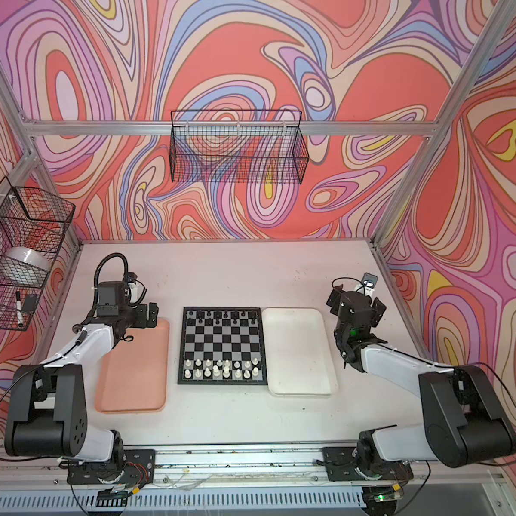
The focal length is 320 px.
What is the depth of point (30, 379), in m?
0.449
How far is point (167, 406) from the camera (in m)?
0.850
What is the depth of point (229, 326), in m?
0.978
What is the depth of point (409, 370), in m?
0.532
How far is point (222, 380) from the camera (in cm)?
86.8
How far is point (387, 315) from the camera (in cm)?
103.7
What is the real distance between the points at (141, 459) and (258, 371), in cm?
36.4
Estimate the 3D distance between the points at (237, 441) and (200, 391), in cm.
15.5
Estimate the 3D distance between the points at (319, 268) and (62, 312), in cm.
90.3
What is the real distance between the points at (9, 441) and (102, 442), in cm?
22.0
